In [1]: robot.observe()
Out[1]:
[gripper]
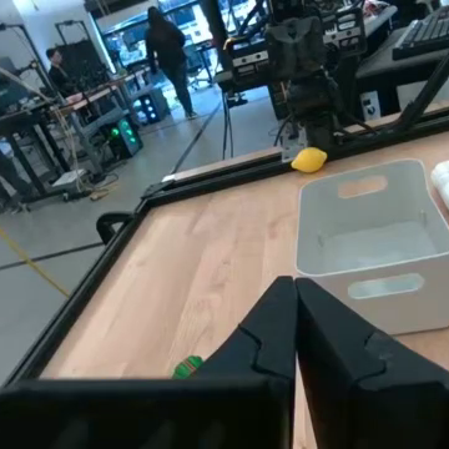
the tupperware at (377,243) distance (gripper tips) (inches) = 15.2
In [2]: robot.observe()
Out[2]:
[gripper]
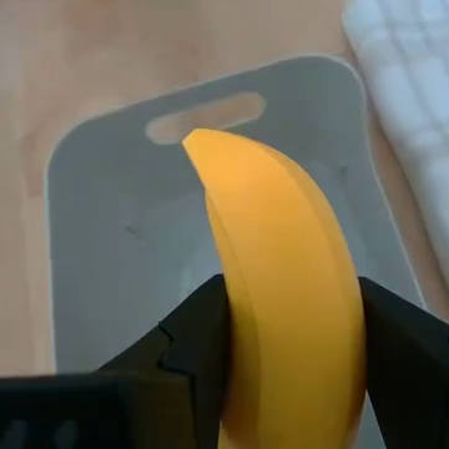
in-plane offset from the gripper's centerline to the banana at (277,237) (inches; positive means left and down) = 0.3, -0.9
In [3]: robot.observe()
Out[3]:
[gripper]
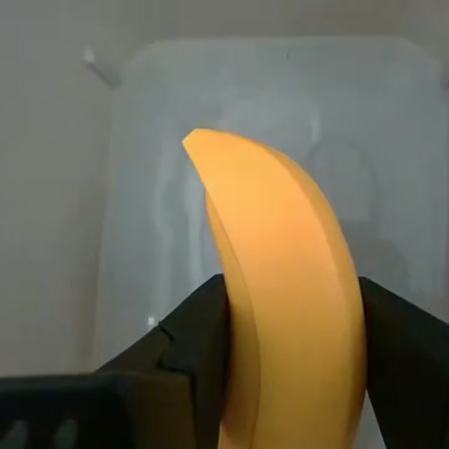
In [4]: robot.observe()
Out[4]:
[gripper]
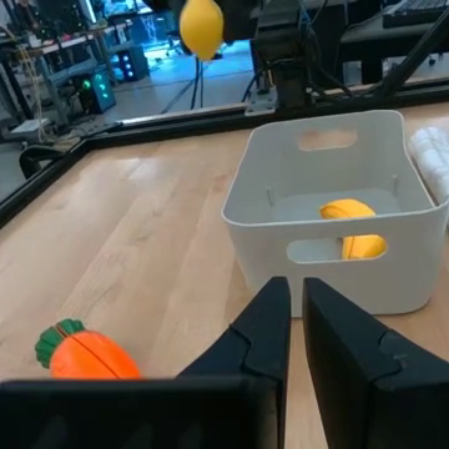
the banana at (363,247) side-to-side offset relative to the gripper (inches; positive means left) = -2.1
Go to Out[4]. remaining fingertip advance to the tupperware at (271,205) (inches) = 11.8
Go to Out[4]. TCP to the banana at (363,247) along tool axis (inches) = 5.6
